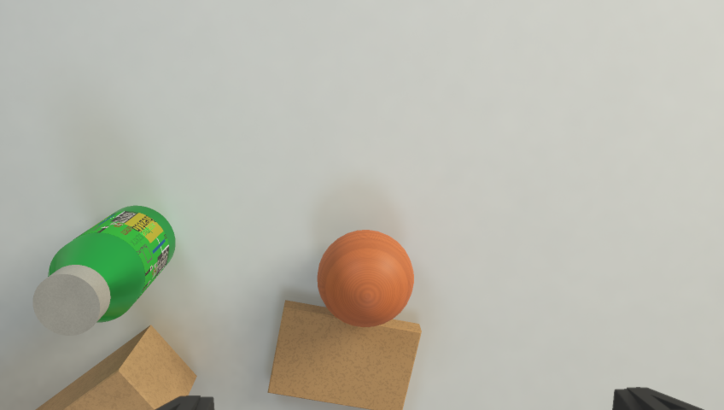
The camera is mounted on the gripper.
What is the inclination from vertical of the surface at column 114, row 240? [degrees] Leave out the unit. 1
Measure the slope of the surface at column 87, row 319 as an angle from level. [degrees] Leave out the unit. 0
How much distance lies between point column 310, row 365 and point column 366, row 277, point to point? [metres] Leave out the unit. 0.091
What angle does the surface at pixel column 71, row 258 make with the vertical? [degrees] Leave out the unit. 25
